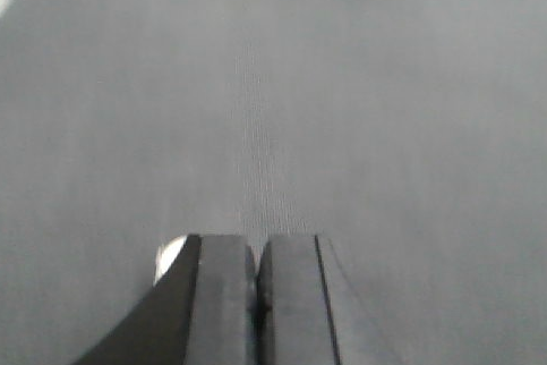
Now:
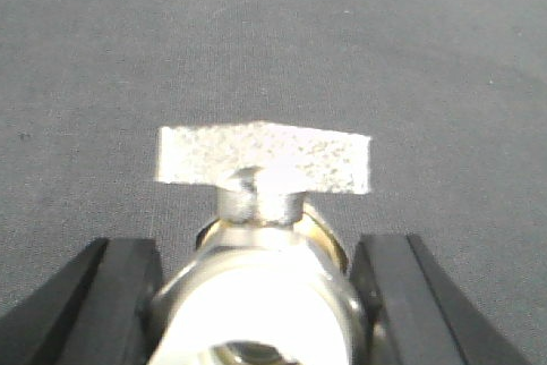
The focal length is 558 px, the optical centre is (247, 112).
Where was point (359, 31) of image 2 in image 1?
[355, 55]
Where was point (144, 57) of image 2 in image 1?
[159, 78]
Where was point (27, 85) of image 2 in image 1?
[55, 102]
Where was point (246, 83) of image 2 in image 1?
[251, 99]
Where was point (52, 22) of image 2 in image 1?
[77, 49]
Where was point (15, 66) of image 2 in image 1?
[44, 86]
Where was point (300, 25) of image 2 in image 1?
[301, 51]
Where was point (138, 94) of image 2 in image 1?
[154, 109]
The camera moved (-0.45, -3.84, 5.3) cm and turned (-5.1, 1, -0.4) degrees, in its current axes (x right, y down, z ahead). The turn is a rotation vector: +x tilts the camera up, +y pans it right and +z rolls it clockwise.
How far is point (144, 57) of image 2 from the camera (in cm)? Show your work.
Match in image 1: (159, 78)
Lens distortion: small
Without the rotation = (159, 78) rotated by (5.1, -1, 0.4) degrees = (149, 27)
Parallax in y = 27 - 57 = -30 px
Pixels from centre = 27 - 112 = -85 px
Depth = (focal length * move down - pixels from centre * move ahead) / parallax = (558 * (-3.84) - (-85) * 5.3) / (-30) = (-2142.72 - (-450.5)) / (-30) = -1692.22 / (-30) = 56.4 cm
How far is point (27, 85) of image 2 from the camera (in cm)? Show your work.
Match in image 1: (55, 102)
Lens distortion: small
Without the rotation = (55, 102) rotated by (5.1, -1, 0.4) degrees = (43, 50)
Parallax in y = 50 - 85 = -35 px
Pixels from centre = 50 - 112 = -62 px
Depth = (focal length * move down - pixels from centre * move ahead) / parallax = (558 * (-3.84) - (-62) * 5.3) / (-35) = (-2142.72 - (-328.6)) / (-35) = -1814.12 / (-35) = 51.8 cm
